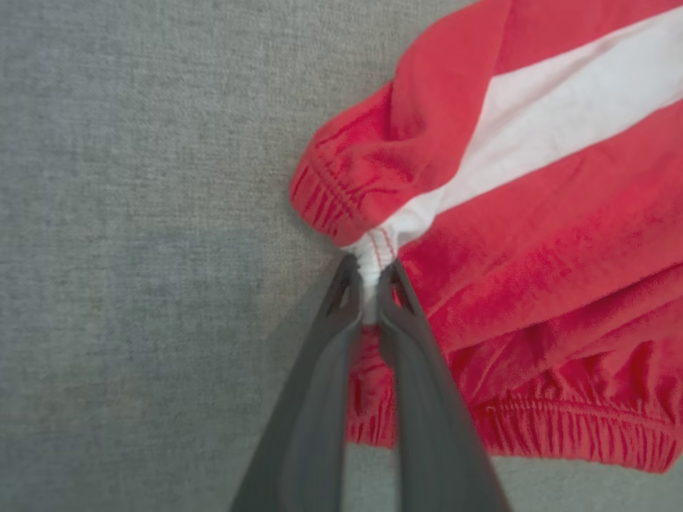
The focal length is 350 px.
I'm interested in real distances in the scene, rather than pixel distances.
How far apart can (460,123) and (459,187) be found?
2.1cm

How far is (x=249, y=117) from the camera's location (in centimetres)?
10.3

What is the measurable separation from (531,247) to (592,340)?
1.48 inches

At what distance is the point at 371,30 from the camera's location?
0.11 metres

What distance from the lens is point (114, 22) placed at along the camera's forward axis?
93 mm

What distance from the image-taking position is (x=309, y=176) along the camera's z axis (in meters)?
0.10

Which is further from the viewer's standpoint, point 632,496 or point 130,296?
point 632,496

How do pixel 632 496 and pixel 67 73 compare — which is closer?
pixel 67 73

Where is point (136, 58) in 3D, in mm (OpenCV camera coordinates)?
(-57, -55, 95)

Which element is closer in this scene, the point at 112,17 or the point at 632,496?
the point at 112,17

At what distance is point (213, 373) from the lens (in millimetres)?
105

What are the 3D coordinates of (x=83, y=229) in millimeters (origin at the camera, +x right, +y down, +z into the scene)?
(-69, -7, 94)

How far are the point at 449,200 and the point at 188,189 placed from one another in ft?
0.26

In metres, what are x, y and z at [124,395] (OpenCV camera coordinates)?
(-0.061, 0.039, 0.100)

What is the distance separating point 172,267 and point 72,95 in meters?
0.05

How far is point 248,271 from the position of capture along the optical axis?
105 millimetres

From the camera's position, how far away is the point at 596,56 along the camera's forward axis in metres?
0.12

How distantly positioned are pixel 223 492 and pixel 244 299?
0.202ft

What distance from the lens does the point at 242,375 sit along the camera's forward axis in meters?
0.11

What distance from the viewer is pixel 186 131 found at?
0.10 m

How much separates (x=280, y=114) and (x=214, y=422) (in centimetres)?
9.6
